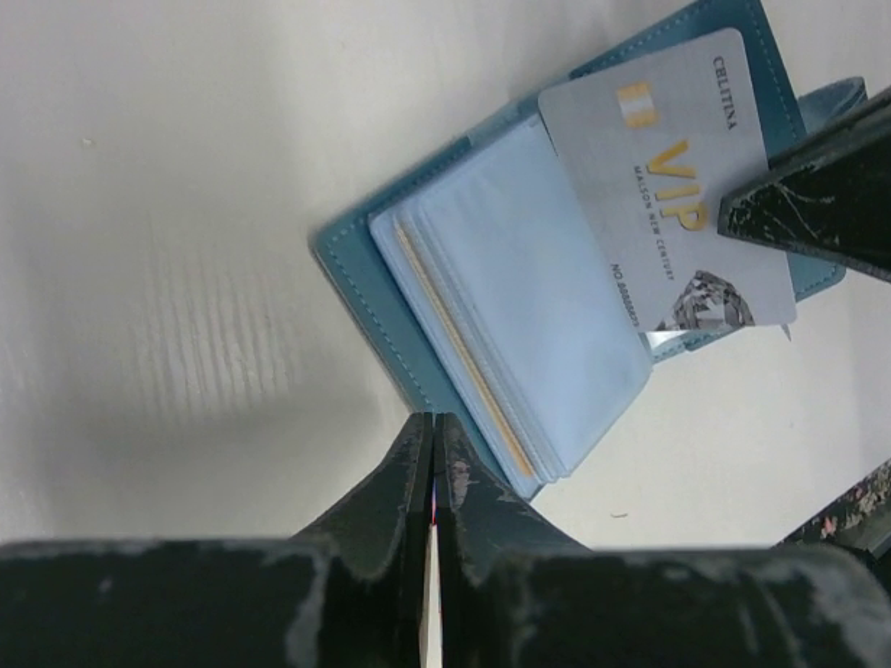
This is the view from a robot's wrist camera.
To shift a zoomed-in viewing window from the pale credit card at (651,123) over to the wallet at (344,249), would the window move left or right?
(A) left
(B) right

(A)

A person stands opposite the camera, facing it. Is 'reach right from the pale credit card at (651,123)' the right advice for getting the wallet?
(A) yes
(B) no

(A)

